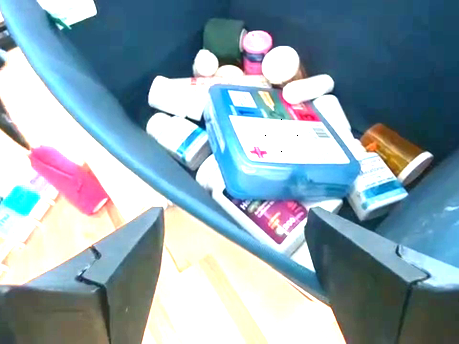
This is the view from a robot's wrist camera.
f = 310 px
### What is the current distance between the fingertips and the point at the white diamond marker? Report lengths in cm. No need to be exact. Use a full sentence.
Right now, the point at the white diamond marker is 22 cm from the gripper tips.

